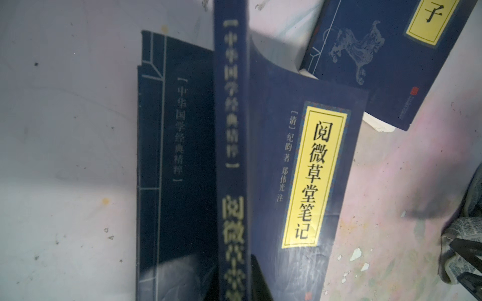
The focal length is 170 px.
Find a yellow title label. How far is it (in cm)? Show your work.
Location: (323, 127)
Edges: (298, 246), (327, 110)
Apparent size = √((327 - 298)² + (246 - 110)²) = 139 px
True size ≈ 8.8 cm
Distance = focal length × true size / apparent size = 170 × 8.8 / 139 = 10.8 cm
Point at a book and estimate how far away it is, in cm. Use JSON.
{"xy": [380, 46], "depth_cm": 15.7}
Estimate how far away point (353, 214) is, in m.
0.209
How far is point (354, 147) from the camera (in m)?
0.118
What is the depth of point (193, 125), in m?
0.088
